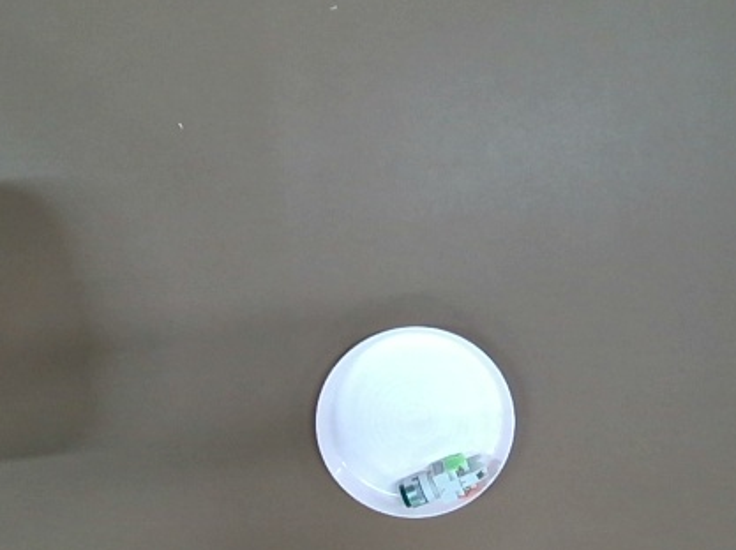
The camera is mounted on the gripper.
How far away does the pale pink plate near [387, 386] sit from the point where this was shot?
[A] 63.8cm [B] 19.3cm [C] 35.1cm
[A]

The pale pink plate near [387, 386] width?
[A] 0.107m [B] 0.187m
[B]

